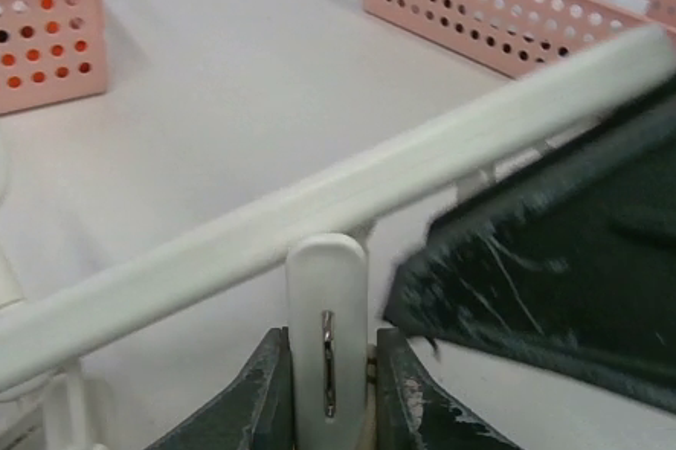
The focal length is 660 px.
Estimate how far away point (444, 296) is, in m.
0.103
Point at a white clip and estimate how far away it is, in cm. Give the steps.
Position in the image: (325, 266)
Edge pixels: (292, 355), (367, 354)
Apparent size = √((367 − 292)² + (355 − 354)²) = 75 px
Physical size ≈ 1.4 cm
Distance from the camera = focal length × physical size ÷ apparent size = 660 × 1.4 ÷ 75 = 12.3 cm
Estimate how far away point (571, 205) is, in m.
0.095
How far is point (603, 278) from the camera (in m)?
0.095
